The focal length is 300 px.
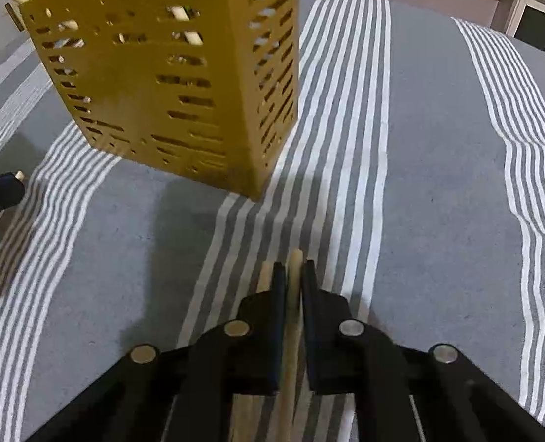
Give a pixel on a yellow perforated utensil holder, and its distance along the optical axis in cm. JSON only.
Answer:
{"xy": [172, 75], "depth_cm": 11.4}

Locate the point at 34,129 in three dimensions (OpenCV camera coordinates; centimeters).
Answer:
(-24.3, -8.4, 22.7)

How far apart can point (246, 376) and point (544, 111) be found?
1.086ft

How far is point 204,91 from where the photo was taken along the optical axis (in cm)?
11.6

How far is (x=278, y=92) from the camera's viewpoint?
14.9cm

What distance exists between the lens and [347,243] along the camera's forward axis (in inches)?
6.15

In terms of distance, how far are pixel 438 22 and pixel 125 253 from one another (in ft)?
1.326

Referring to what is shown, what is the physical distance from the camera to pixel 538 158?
167 millimetres

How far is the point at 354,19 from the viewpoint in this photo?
27.0 cm

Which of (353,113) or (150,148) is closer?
(150,148)

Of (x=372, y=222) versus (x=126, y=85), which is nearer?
(x=126, y=85)

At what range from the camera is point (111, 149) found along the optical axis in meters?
0.195

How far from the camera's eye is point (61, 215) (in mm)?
178

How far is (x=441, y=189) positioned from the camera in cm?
16.6

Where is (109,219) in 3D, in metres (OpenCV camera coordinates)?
(-0.104, 0.001, 0.174)

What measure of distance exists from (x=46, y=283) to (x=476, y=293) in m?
0.257

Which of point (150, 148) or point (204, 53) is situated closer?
point (204, 53)

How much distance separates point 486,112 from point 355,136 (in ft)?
0.414
